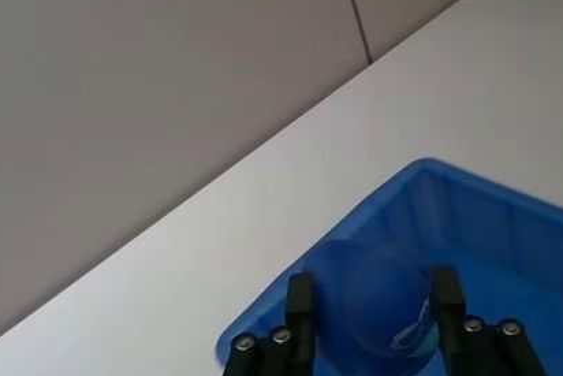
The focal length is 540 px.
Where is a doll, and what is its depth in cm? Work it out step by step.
Position in the image: (368, 316)
Edge pixels: (320, 316), (429, 305)
Size in pixels = sqrt((429 - 320)^2 + (316 - 305)^2) = 110 px
Physical size ≈ 3.2 cm
Depth = focal length * physical size / size in pixels = 540 * 3.2 / 110 = 15.7 cm
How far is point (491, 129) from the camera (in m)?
0.472
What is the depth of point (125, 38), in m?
0.424
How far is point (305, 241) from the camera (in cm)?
40.9
